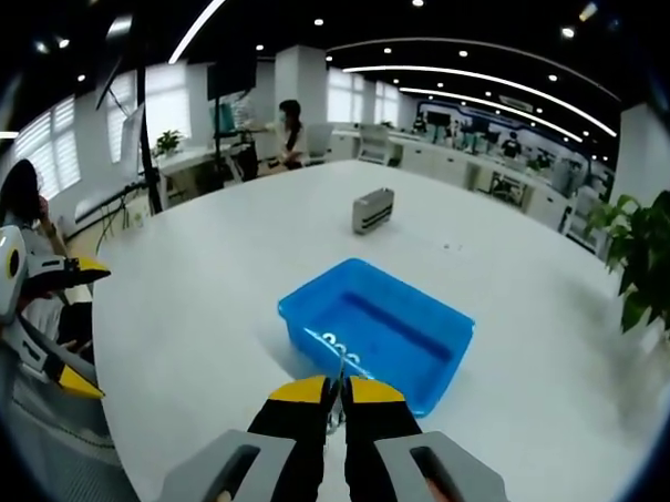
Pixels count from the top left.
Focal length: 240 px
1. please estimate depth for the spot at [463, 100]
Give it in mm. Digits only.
4242
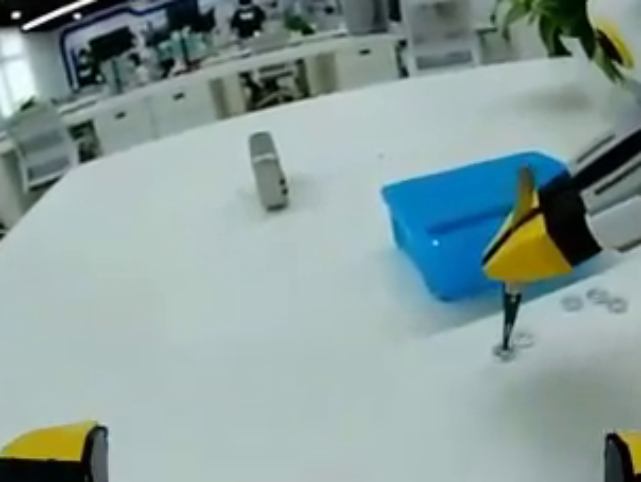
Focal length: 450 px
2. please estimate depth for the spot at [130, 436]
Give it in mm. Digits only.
259
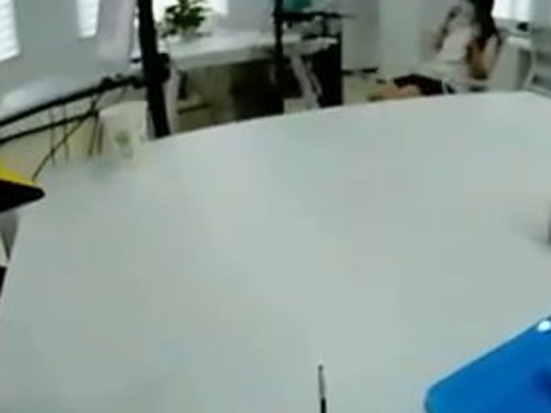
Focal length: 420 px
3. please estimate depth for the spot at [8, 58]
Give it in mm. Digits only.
3555
